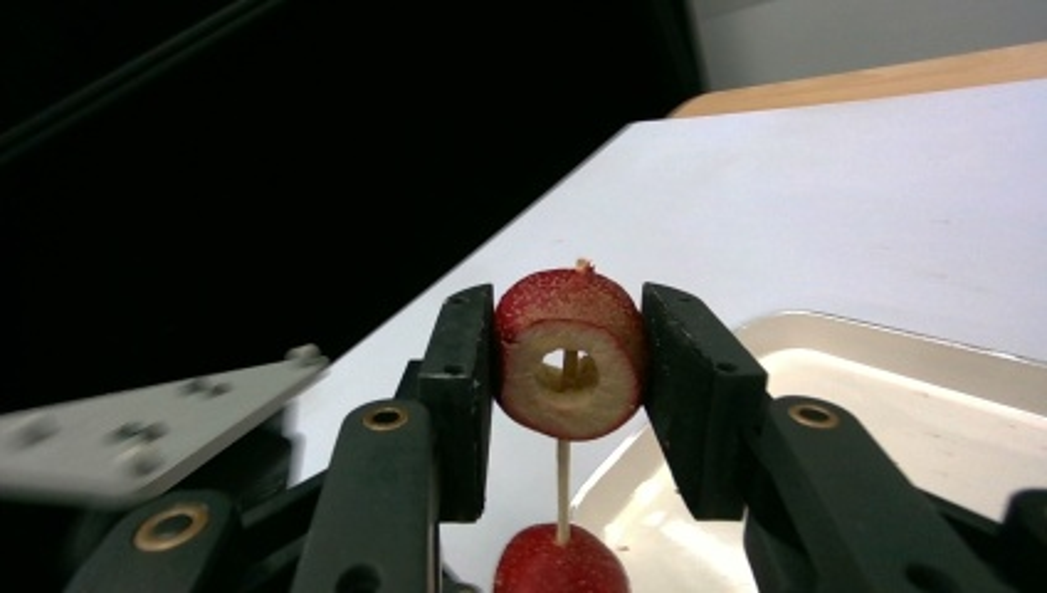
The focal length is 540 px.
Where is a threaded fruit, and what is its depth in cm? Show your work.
Location: (561, 564)
Edge pixels: (500, 558), (618, 558)
Size in the image = 618 - 500 = 118 px
Real size ≈ 2.9 cm
Depth = focal length * real size / size in the image = 540 * 2.9 / 118 = 13.3 cm
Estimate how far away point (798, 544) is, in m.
0.063
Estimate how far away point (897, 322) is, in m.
0.229
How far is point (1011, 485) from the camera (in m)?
0.162
